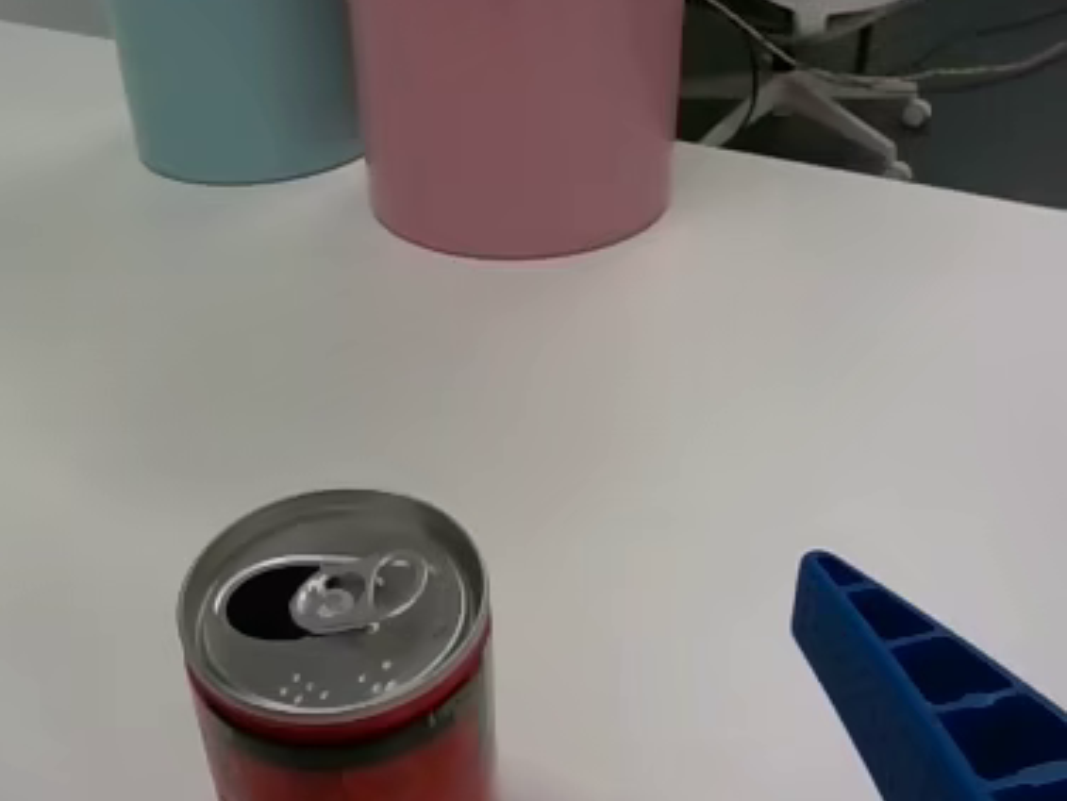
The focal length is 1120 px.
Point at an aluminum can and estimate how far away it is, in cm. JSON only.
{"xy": [343, 774], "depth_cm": 17.0}
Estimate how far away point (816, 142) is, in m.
2.659
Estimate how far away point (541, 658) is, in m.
0.301
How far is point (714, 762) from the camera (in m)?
0.267
